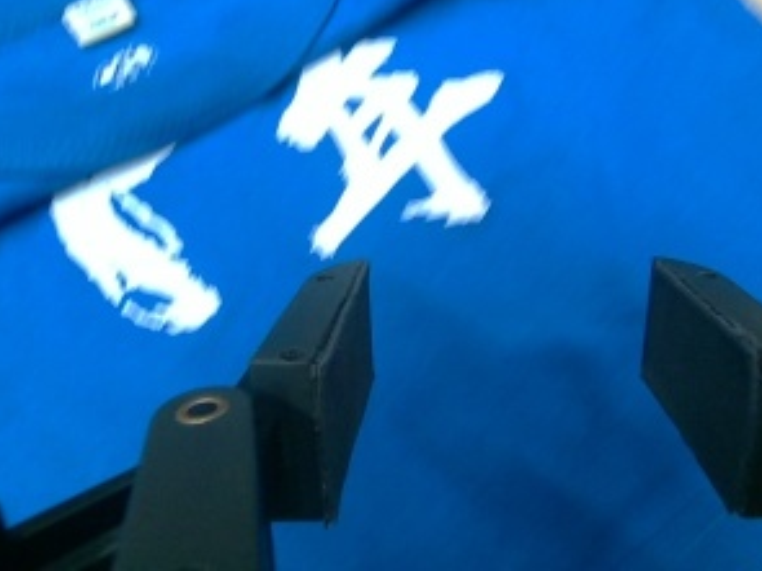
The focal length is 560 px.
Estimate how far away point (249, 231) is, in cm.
13.3
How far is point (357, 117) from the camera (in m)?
0.14
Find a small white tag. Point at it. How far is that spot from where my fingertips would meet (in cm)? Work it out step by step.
Where the fingertips would meet: at (500, 293), depth ≈ 11.2 cm
Small white tag: at (102, 14), depth ≈ 15.0 cm
Forward = object depth - fingertip depth = 15.0 - 11.2 = 3.8 cm
Right of the fingertips ≈ -10.4 cm
Down from the fingertips ≈ -7.3 cm
Total distance = √(forward² + right² + down²) = √(3.8² + (-10.4)² + (-7.3)²) = 13.3 cm
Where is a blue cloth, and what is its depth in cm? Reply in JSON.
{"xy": [659, 138], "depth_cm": 14.6}
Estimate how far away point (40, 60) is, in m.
0.14
